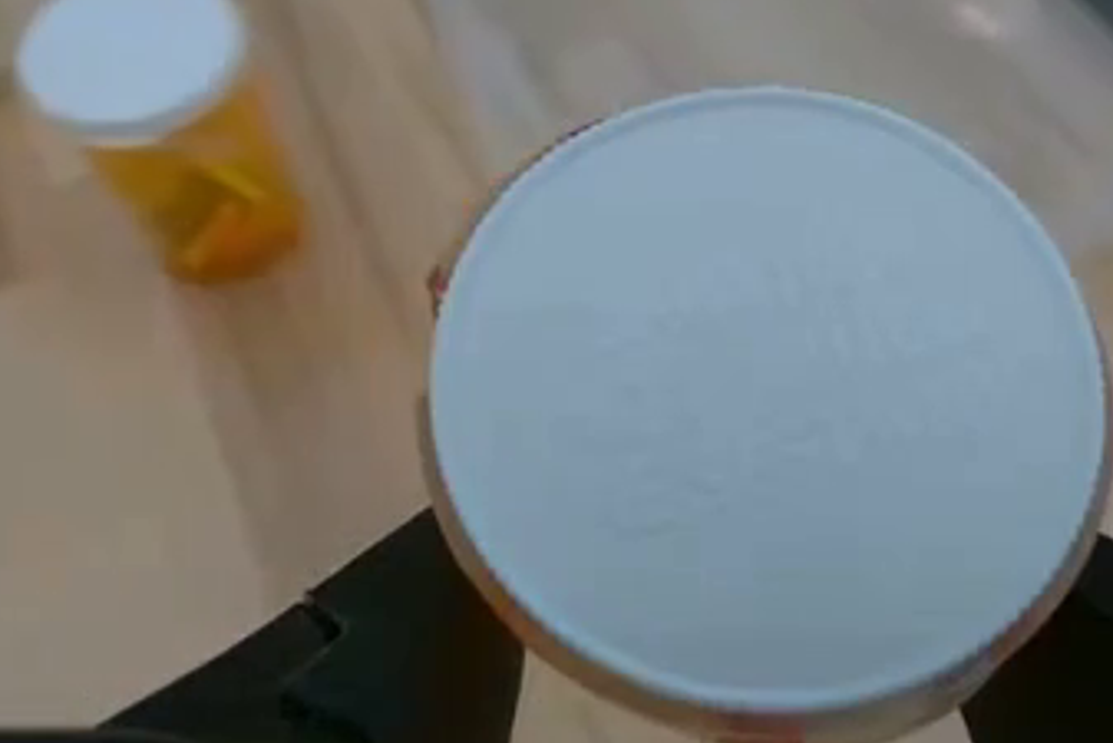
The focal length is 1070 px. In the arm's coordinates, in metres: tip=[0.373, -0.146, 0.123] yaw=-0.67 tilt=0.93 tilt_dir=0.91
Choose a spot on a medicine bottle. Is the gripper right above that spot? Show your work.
Medicine bottle: pixel (767, 397)
Where the gripper would land: (744, 506)
Error right in the picture ≈ -0.002 m
Error up in the picture ≈ -0.010 m (measured parallel to the ground, though from here the point appears above the landing spot)
Picture right, in the arm's axes = (cos(yaw), sin(yaw)) = (cos(-0.67), sin(-0.67)) = (0.784, -0.621)
Picture up, in the arm's axes = (-sin(yaw), cos(yaw)) = (0.621, 0.784)
Move = error right * picture right + error up * picture up = -0.002 * (0.784, -0.621) + (-0.010) * (0.621, 0.784) = (-0.008, -0.007) m
Goal = tip + move = (0.373, -0.146) + (-0.008, -0.007) = (0.365, -0.153) m
Length of the move = sqrt((-0.008)^2 + (-0.007)^2) = 0.011 m
Lined up (within 0.02 m)? 0.011 < 0.02, so yes
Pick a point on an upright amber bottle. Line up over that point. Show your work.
Upright amber bottle: pixel (160, 117)
Where the gripper would land: (744, 506)
Error right in the picture ≈ -0.108 m
Error up in the picture ≈ 0.107 m
Picture right, in the arm's axes = (cos(yaw), sin(yaw)) = (cos(-0.67), sin(-0.67)) = (0.784, -0.621)
Picture up, in the arm's axes = (-sin(yaw), cos(yaw)) = (0.621, 0.784)
Move = error right * picture right + error up * picture up = -0.108 * (0.784, -0.621) + 0.107 * (0.621, 0.784) = (-0.018, 0.151) m
Goal = tip + move = (0.373, -0.146) + (-0.018, 0.151) = (0.355, 0.005) m
Length of the move = sqrt((-0.018)^2 + 0.151^2) = 0.152 m
Lined up already (within 0.02 m)? 0.152 >= 0.02, so no
